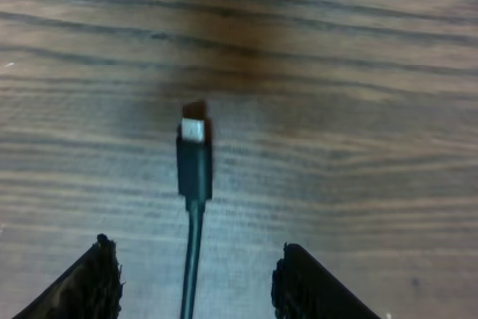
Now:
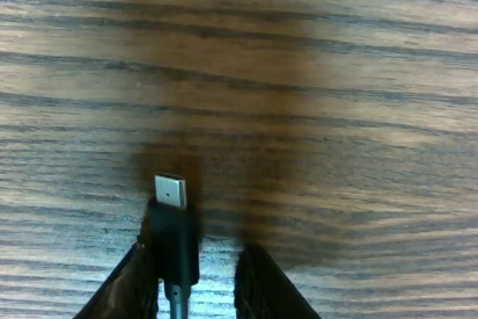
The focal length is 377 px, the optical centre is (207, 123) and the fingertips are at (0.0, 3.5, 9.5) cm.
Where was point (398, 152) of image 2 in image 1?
[366, 106]
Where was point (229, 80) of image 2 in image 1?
[243, 49]
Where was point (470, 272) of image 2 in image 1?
[418, 198]
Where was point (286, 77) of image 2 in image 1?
[285, 47]
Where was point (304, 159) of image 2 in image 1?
[296, 109]
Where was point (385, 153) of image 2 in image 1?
[357, 106]
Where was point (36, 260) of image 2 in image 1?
[91, 184]
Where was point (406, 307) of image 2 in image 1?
[369, 226]
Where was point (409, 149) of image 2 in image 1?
[374, 103]
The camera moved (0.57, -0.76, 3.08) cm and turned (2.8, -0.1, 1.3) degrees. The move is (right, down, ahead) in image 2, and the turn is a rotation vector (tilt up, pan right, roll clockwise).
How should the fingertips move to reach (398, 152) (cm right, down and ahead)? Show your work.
Match in image 1: (366, 106)
Lens distortion: small
Without the rotation = (366, 106) rotated by (-2.8, 0.1, -1.3) degrees = (366, 121)
Parallax in x = 366 - 398 = -32 px
Pixels from centre = 366 - 207 = 159 px
Depth = (focal length * move right - pixels from centre * move ahead) / parallax = (377 * 0.57 - 159 * 3.08) / (-32) = (214.89 - 489.72) / (-32) = -274.83 / (-32) = 8.6 cm
Right of the camera = (x - centre x) * depth / focal length = (398 - 207) * 8.6 / 377 = 4.4 cm
Down from the camera = (y - centre y) * depth / focal length = (152 - 123) * 8.6 / 377 = 0.7 cm
Offset = (right, down, depth) - fingertips = (4.4, 0.7, 8.6) - (0.0, 3.5, 9.5) = (4.4, -2.8, -0.9) cm
If I closed now, would that point be between the fingertips? no
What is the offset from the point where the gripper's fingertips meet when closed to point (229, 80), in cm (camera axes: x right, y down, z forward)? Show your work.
Match in image 1: (243, 49)
Lens distortion: small
Without the rotation = (243, 49) rotated by (-2.8, 0.1, -1.3) degrees = (242, 67)
Parallax in x = 242 - 229 = 13 px
Pixels from centre = 242 - 207 = 35 px
Depth = (focal length * move right - pixels from centre * move ahead) / parallax = (377 * 0.57 - 35 * 3.08) / 13 = (214.89 - 107.8) / 13 = 107.09 / 13 = 8.2 cm
Right of the camera = (x - centre x) * depth / focal length = (229 - 207) * 8.2 / 377 = 0.5 cm
Down from the camera = (y - centre y) * depth / focal length = (80 - 123) * 8.2 / 377 = -0.9 cm
Offset = (right, down, depth) - fingertips = (0.5, -0.9, 8.2) - (0.0, 3.5, 9.5) = (0.5, -4.4, -1.3) cm
If I closed now, would that point be between the fingertips? no
